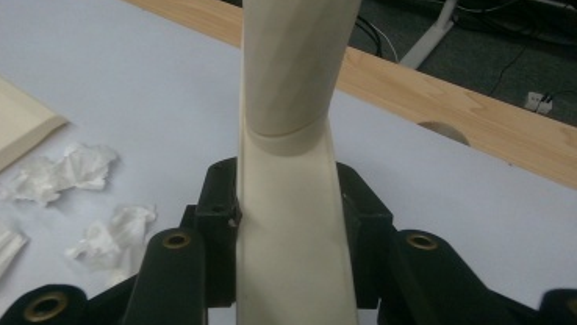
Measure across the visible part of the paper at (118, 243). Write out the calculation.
Physical size ≈ 5.2 cm
Opposite edges: (93, 269), (153, 210)
Size in pixels = √((153 − 93)² + (269 − 210)²) = 84 px
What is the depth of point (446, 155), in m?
0.257
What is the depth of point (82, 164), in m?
0.239
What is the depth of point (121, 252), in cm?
21.3
